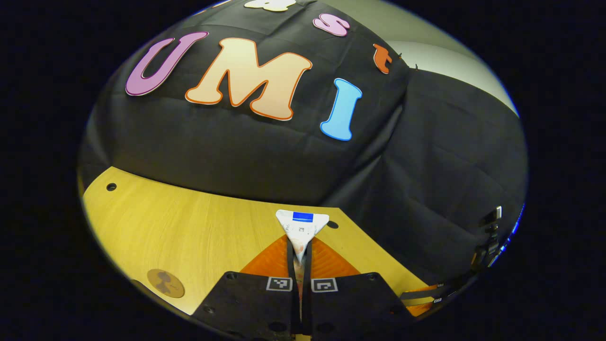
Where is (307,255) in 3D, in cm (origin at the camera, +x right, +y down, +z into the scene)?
(0.3, 7.0, 9.9)

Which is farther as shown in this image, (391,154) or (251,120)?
(391,154)

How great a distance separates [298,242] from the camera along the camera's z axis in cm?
11.6

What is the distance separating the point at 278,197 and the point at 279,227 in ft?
0.58

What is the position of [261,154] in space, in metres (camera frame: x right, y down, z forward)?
(-0.143, -0.073, 0.499)

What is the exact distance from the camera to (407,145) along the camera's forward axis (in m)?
0.66

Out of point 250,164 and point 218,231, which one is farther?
point 250,164

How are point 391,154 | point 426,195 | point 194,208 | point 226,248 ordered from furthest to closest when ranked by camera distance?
1. point 391,154
2. point 426,195
3. point 194,208
4. point 226,248

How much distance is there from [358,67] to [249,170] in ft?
2.32

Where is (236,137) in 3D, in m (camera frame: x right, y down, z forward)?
(-0.211, -0.131, 0.435)

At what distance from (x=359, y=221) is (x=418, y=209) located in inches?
15.11

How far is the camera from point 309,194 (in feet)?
2.27

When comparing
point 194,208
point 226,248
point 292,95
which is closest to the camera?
point 226,248

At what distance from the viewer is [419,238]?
1.772ft

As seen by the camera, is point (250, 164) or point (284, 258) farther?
point (250, 164)

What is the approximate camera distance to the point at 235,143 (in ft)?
1.45

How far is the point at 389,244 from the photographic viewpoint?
2.075 ft

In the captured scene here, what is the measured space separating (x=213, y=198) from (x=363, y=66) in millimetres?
916

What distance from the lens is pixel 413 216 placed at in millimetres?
574

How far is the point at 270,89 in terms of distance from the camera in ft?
1.33

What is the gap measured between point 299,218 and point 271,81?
0.47 metres

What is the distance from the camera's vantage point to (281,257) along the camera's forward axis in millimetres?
94

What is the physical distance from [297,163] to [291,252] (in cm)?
48.6
